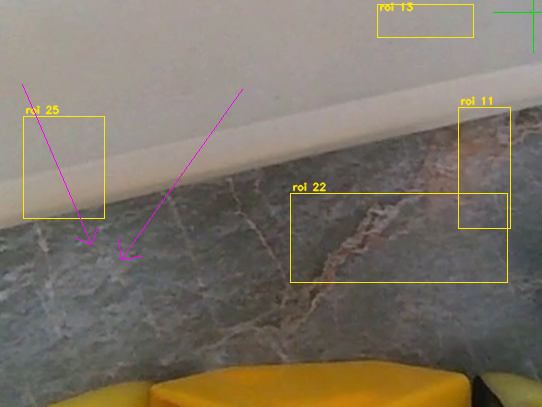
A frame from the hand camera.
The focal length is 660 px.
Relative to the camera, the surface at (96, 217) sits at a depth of 9.9 centimeters.
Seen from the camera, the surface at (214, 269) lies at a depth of 9.9 centimeters.
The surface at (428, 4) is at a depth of 5.9 centimeters.
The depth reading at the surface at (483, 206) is 9.9 centimeters.
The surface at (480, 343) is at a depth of 9.8 centimeters.
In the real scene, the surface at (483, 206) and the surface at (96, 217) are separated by 5.8 centimeters, point to point.
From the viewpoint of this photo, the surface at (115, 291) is 9.9 centimeters away.
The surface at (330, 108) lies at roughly 6.6 centimeters from the camera.
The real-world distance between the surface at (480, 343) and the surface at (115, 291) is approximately 5.5 centimeters.
